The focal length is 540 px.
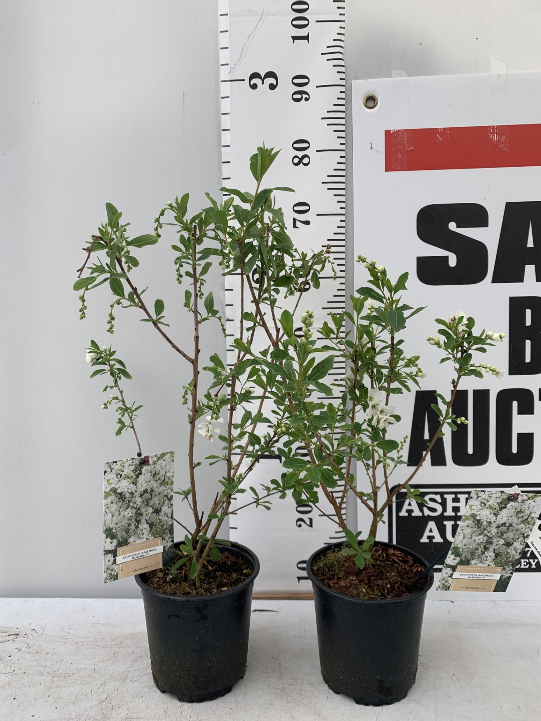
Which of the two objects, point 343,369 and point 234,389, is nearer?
point 234,389

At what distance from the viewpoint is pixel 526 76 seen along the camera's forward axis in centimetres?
121

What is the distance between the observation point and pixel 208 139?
129cm

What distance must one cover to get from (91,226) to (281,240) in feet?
1.96

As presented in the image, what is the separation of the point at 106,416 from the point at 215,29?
37.8 inches

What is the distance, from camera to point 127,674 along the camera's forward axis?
42.3 inches

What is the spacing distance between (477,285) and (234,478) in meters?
0.72

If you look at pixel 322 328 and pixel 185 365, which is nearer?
pixel 322 328

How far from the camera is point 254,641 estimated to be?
118cm

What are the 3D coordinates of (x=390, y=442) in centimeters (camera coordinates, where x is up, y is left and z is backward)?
(-15, -21, -96)

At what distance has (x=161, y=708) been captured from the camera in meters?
0.99

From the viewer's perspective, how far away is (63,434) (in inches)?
53.5

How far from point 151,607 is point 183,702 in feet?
0.61

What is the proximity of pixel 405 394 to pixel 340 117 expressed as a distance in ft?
2.18

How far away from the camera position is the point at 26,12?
1.26 meters

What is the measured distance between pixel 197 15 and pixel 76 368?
0.89m

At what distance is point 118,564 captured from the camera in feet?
3.35

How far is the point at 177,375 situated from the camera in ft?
4.39

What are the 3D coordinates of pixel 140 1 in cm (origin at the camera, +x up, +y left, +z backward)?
(83, 30, -125)

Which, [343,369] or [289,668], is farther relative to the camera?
[343,369]

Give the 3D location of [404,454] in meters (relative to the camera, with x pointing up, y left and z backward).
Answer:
(-0.23, -0.33, -1.31)
